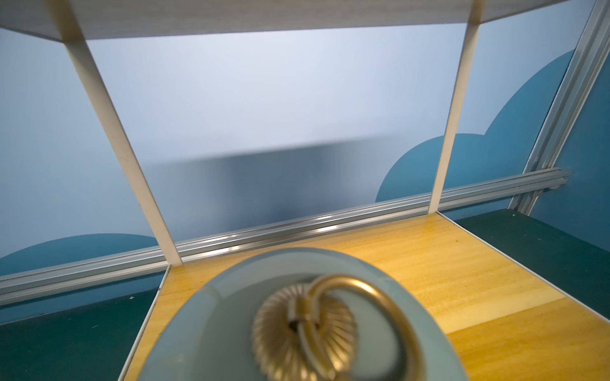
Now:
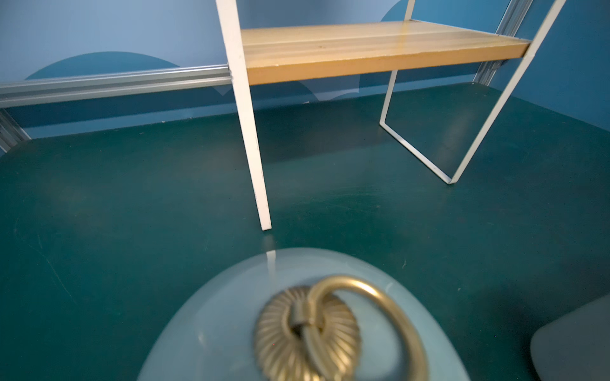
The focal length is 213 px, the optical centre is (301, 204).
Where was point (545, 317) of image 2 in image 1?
out of view
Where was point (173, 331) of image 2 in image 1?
moved
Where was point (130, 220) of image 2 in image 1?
out of view
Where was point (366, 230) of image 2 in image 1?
out of view
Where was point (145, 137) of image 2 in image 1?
[95, 341]
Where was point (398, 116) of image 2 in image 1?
hidden
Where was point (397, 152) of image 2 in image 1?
out of view
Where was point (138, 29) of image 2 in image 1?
[110, 212]
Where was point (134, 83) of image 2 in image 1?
[93, 275]
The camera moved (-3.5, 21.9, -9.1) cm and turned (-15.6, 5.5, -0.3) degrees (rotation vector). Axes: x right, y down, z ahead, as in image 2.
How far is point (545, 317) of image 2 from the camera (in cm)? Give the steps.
In image 1: out of view, so can't triangulate
Depth: about 19.1 cm
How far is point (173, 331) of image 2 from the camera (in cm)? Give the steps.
In image 1: it moved, so can't triangulate
Depth: about 7.3 cm
